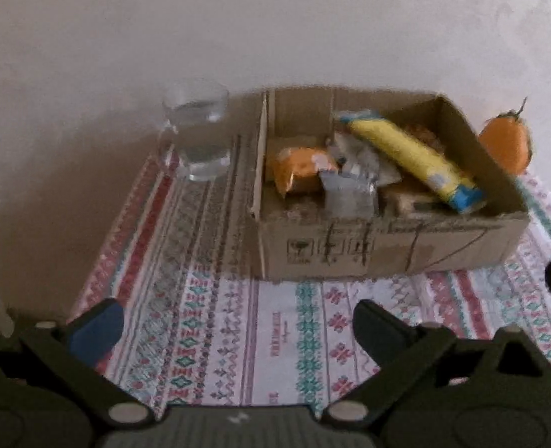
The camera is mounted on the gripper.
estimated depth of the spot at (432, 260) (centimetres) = 30.8
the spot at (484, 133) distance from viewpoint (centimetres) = 44.8
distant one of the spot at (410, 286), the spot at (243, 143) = spot at (243, 143)
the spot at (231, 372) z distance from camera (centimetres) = 26.1
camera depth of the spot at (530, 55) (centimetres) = 41.7
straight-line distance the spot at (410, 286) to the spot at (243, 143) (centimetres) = 30.7
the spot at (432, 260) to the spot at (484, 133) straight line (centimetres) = 25.8
